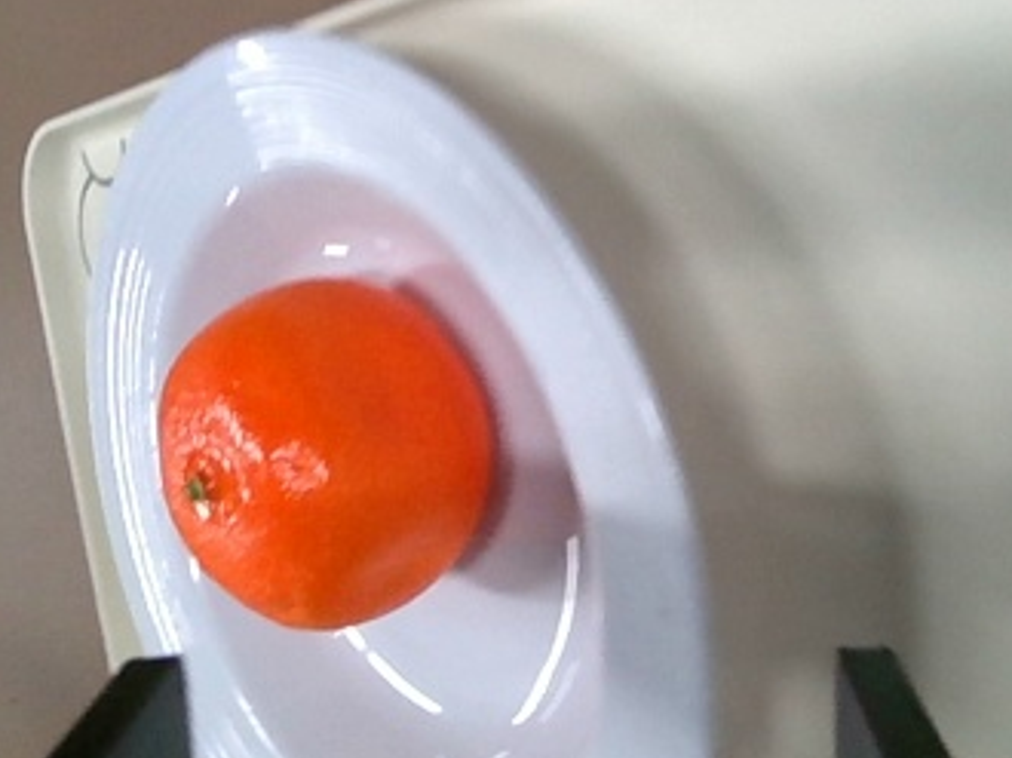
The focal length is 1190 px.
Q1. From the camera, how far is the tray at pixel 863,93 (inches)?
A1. The tray at pixel 863,93 sits about 8.0 inches away.

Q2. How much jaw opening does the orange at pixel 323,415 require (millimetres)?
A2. 73 millimetres or so.

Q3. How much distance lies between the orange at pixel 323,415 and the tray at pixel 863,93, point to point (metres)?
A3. Straight line: 0.127 metres.

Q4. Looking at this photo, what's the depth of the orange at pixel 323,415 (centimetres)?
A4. 24.7 centimetres or so.

